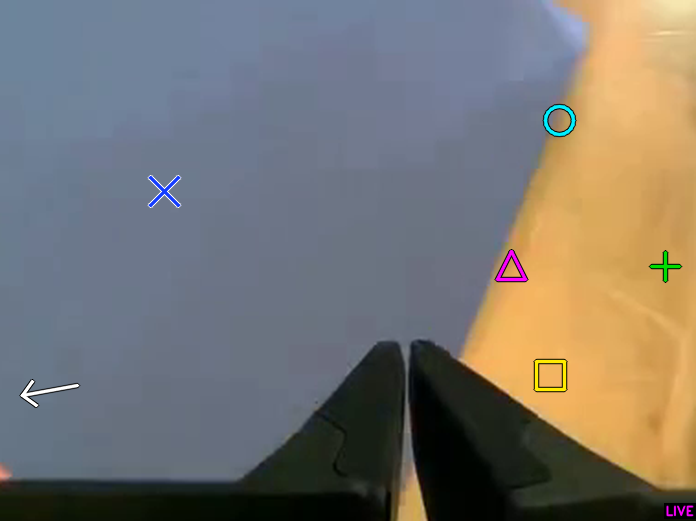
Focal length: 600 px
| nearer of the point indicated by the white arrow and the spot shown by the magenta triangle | The point indicated by the white arrow. |
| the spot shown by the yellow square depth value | 16cm. |
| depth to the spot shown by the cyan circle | 20cm. |
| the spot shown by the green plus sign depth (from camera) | 18cm. |
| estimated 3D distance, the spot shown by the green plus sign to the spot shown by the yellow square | 5cm. |
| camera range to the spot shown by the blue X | 18cm. |
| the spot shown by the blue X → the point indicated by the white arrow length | 7cm. |
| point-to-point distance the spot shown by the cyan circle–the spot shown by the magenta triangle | 6cm. |
